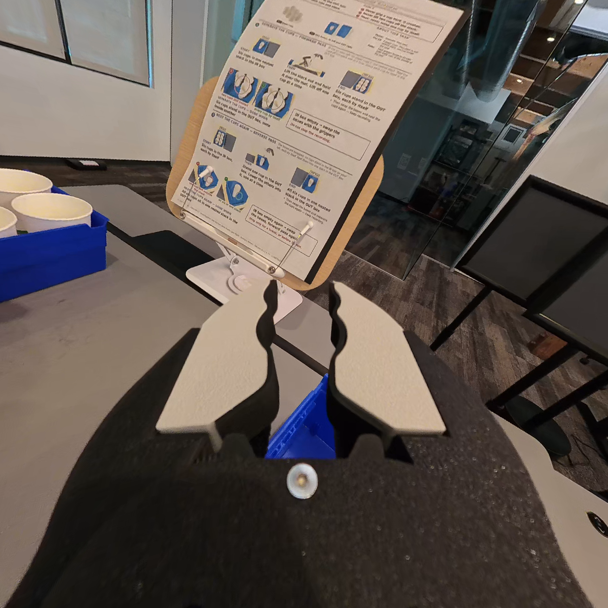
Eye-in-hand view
Roughly how far is pixel x=294, y=194 from pixel x=87, y=51 in the actual scene? Answer in m. Return JSON.
Answer: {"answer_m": 3.23}
Pixel x=460, y=100 is how far from the camera? Answer in m. Return JSON.
Answer: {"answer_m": 4.67}
Give me the direct distance from pixel x=79, y=115 to pixel x=312, y=240. Answer in m. Return JSON.
Answer: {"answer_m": 3.21}
In this picture, how far from the camera is pixel x=79, y=115? Answer in m. Return JSON.
Answer: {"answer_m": 2.29}
Between pixel x=460, y=100 and pixel x=546, y=114, how far is it? Answer in m. Return JSON.
Answer: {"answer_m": 2.57}
Could you estimate how far pixel x=312, y=240 is from the camera? Answer in m. Return JSON.
Answer: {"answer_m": 0.39}
Which is at a greater distance from the camera, pixel x=294, y=194 or pixel x=475, y=124? Return JSON.
Answer: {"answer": "pixel x=475, y=124"}
Tell me the depth offset from pixel x=87, y=51 to pixel x=546, y=114. Answer in m. Return JSON.
Answer: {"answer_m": 0.57}
